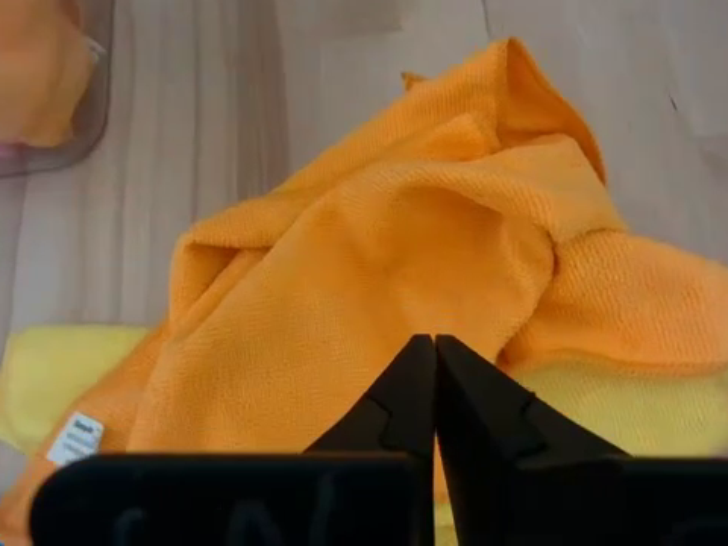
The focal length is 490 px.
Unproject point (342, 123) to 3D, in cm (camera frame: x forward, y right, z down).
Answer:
(25.1, -1.1, -7.6)

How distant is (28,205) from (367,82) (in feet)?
0.609

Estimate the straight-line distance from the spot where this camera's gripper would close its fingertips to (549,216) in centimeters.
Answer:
7.8

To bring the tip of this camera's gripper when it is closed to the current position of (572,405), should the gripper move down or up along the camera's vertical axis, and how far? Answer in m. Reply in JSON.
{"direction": "down", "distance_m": 0.025}

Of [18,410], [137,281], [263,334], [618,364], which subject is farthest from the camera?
[137,281]

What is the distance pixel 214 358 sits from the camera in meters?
0.181

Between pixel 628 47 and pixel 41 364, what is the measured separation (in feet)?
1.034

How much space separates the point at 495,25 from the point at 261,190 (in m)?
0.153

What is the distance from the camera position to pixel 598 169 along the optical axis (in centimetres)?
21.7

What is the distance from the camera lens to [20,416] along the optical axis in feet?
0.684

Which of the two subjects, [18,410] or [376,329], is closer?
[376,329]

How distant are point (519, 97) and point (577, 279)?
0.297 feet

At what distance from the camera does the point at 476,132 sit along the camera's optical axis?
0.204m

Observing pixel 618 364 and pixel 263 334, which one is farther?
pixel 263 334

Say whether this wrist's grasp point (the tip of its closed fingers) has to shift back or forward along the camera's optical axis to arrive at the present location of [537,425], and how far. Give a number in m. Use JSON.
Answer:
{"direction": "back", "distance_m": 0.045}

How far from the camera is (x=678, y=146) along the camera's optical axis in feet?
0.746

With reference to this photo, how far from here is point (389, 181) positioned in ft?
0.615

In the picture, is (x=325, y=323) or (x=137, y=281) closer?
(x=325, y=323)

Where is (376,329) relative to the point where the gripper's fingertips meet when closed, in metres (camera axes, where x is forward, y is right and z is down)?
(0.076, -0.012, 0.001)

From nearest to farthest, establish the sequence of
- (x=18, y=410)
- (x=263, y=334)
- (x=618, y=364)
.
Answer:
(x=618, y=364) < (x=263, y=334) < (x=18, y=410)

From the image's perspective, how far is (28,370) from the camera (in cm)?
21.0

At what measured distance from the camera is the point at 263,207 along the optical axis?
209 millimetres

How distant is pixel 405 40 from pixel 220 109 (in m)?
0.105

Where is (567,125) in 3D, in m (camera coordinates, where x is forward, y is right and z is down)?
(0.216, 0.092, -0.067)

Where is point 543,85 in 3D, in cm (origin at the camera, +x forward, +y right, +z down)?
(20.8, 7.8, -8.1)

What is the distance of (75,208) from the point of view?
0.845ft

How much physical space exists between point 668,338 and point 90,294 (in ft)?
0.818
